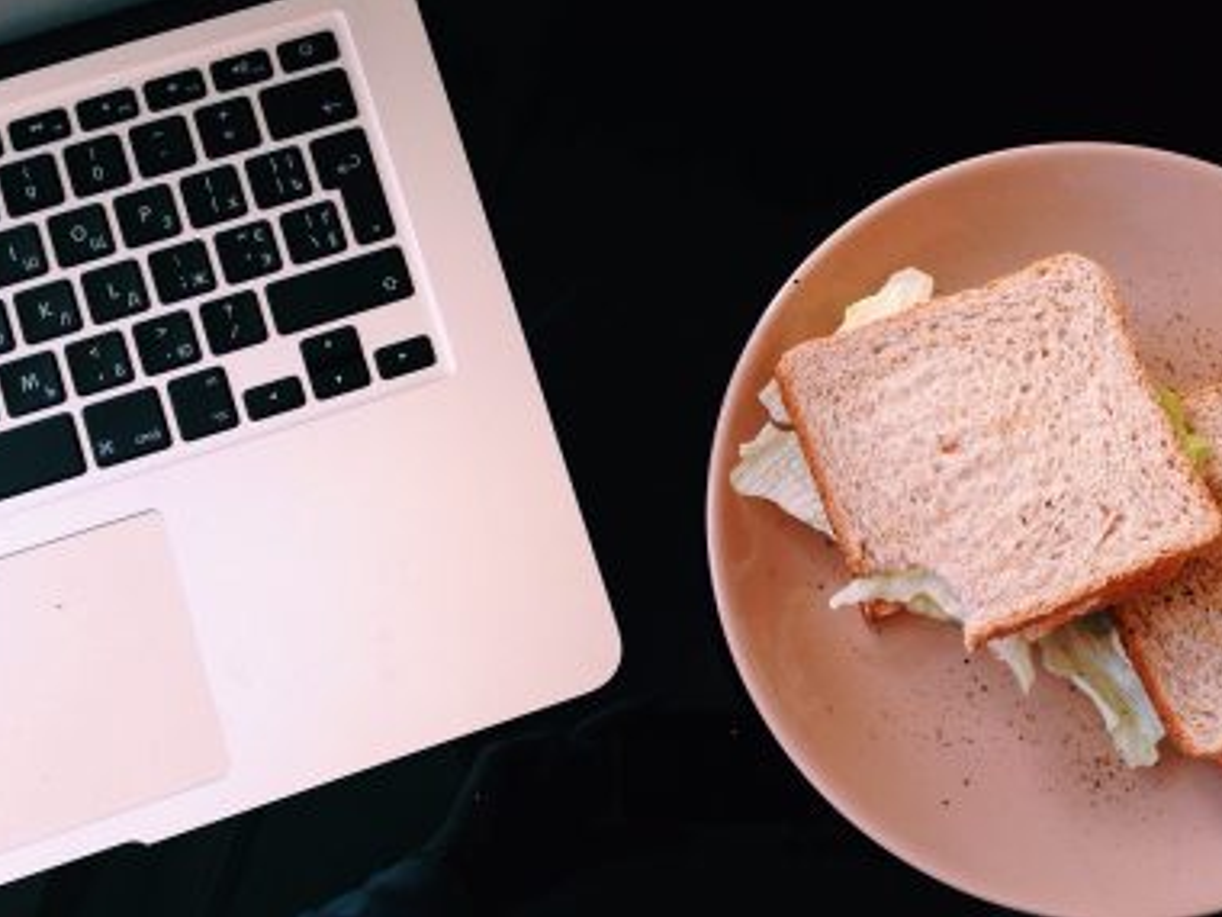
0.2m of clearance, enough for the sandwich at column 992, row 468?
=> yes
Longest side of the black keyboard key at column 339, row 291 — how long? In meters, please.
=> around 0.039m
